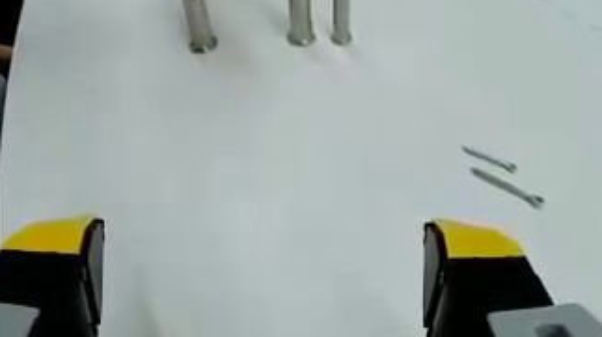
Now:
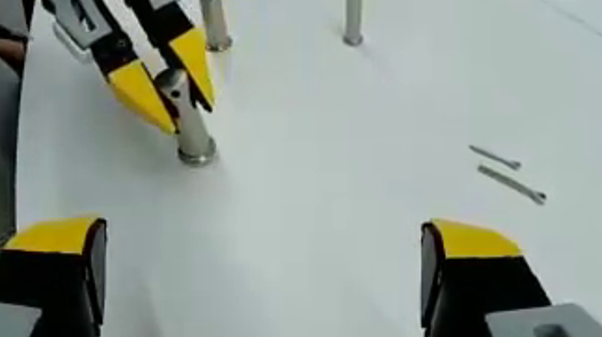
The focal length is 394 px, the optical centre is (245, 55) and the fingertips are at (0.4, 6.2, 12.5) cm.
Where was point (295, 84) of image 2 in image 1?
[282, 84]
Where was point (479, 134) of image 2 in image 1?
[472, 135]
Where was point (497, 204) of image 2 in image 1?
[490, 207]
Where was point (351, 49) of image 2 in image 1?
[339, 48]
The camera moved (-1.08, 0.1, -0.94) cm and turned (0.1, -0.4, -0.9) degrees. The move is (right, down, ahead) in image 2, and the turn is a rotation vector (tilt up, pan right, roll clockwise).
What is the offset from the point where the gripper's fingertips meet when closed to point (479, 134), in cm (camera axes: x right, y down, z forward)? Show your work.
Same point in image 1: (472, 135)
Lens distortion: too large to triangulate
Estimated depth ≈ 23.6 cm
Right of the camera ≈ 16.4 cm
Down from the camera ≈ 5.6 cm
From the fingertips = (right, down, depth) - fingertips = (16.4, 5.6, 23.6) - (0.4, 6.2, 12.5) = (16.0, -0.6, 11.1) cm
Would closing now pinch that exact spot? no
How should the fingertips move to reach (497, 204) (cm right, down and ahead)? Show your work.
Same point in image 1: (490, 207)
Lens distortion: too large to triangulate
Estimated depth ≈ 18.8 cm
Right of the camera ≈ 15.1 cm
Down from the camera ≈ 8.9 cm
From the fingertips = (right, down, depth) - fingertips = (15.1, 8.9, 18.8) - (0.4, 6.2, 12.5) = (14.7, 2.7, 6.3) cm
Would closing now pinch that exact spot? no
